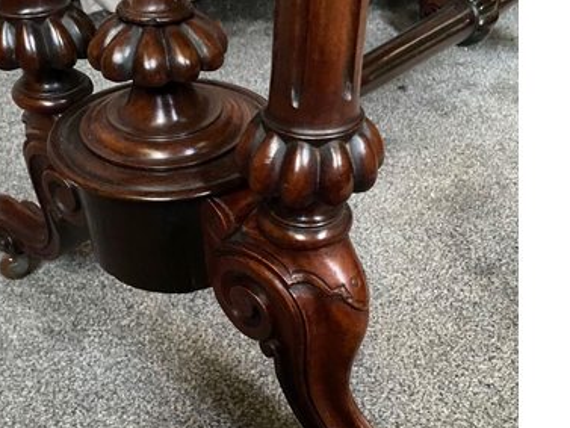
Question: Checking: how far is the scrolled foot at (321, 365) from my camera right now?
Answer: 86.4 cm.

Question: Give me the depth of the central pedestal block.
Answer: 88.3 cm.

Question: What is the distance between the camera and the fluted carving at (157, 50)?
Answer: 87.3 cm.

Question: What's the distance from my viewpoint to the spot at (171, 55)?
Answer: 87.7 cm.

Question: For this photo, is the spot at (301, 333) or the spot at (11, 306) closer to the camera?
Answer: The spot at (301, 333).

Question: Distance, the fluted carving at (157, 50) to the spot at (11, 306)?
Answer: 44.5 cm.

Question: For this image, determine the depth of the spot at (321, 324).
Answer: 83.4 cm.

